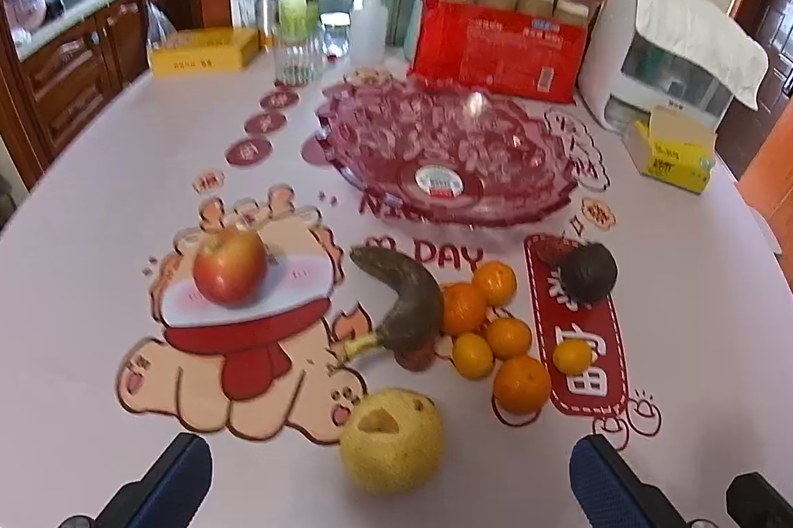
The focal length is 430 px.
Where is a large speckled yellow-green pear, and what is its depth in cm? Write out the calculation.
Position in the image: (394, 433)
Edge pixels: (391, 388), (391, 493)
Size in the image = 493 - 388 = 105 px
Actual size ≈ 6.8 cm
Distance = focal length * actual size / size in the image = 430 * 6.8 / 105 = 27.8 cm
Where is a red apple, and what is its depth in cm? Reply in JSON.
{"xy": [231, 261], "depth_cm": 31.8}
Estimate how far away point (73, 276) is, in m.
0.355
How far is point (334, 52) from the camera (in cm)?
64.8
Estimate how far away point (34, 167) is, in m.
0.970
